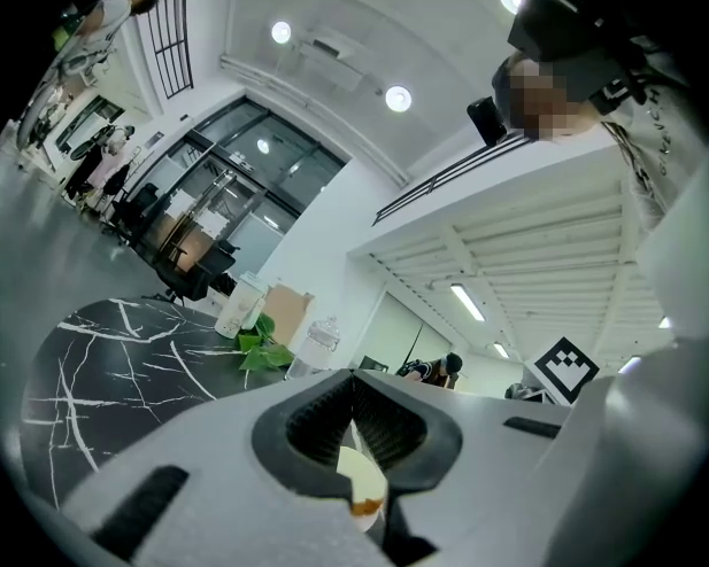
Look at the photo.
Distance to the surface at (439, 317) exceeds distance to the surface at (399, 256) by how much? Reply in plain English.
Just about 1.39 meters.

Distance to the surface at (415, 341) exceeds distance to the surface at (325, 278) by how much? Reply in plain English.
Just about 1.05 meters.

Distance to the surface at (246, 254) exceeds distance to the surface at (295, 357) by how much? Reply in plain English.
Just about 2.50 meters.

